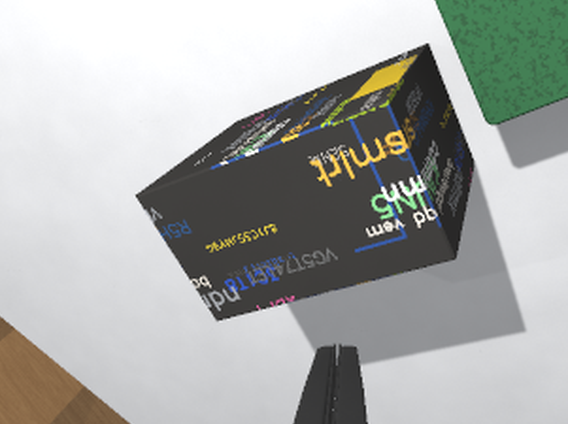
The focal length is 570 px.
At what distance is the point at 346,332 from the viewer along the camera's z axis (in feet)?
1.042

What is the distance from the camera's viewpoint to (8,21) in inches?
11.88

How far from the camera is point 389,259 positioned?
18.6 centimetres

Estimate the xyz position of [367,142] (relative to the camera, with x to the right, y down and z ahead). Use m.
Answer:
(0.025, -0.021, 0.170)

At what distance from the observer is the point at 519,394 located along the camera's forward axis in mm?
295

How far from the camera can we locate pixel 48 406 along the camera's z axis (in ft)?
5.191

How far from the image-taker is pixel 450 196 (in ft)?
0.630

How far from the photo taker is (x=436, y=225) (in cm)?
17.4

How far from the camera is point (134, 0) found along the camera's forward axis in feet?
0.892

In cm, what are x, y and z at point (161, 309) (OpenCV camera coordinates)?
(-7.0, 5.8, 35.9)

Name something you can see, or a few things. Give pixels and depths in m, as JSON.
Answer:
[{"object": "box", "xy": [321, 191], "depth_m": 0.183}]
